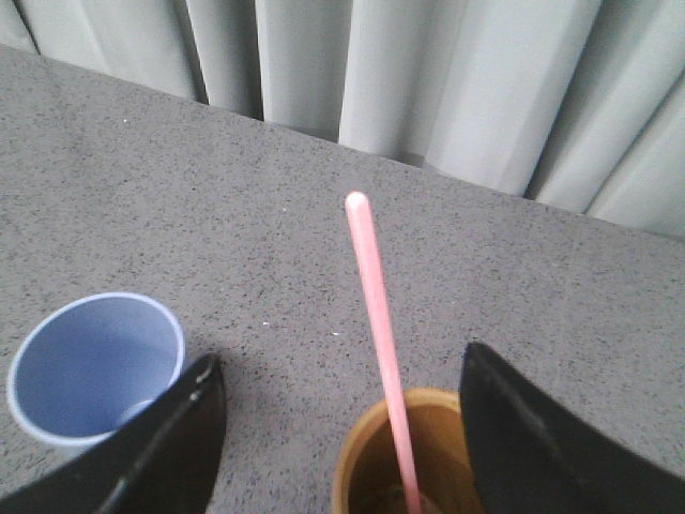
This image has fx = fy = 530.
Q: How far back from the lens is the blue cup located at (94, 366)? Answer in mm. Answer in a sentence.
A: Measured from the camera, the blue cup located at (94, 366) is 289mm away.
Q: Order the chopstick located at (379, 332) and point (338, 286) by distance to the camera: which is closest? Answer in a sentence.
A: Between the chopstick located at (379, 332) and point (338, 286), the one more in the foreground is the chopstick located at (379, 332).
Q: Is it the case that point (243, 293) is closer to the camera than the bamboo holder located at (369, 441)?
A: no
